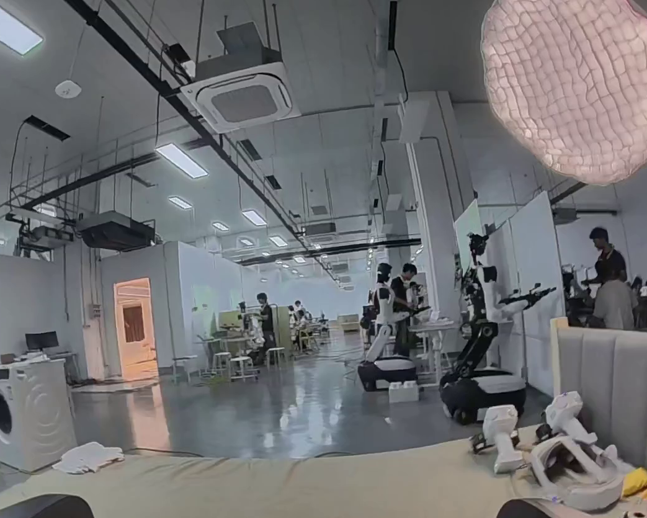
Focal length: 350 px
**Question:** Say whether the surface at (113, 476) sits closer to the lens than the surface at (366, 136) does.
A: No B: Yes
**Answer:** B

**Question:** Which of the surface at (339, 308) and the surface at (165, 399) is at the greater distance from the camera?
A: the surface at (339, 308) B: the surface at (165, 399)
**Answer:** A

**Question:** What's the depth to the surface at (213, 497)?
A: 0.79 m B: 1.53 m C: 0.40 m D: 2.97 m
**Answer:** A

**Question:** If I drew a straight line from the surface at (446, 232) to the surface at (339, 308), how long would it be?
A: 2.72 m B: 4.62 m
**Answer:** A

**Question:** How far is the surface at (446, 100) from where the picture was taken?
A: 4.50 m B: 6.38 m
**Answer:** B

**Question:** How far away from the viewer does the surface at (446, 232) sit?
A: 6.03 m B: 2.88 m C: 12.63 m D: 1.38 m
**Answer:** A

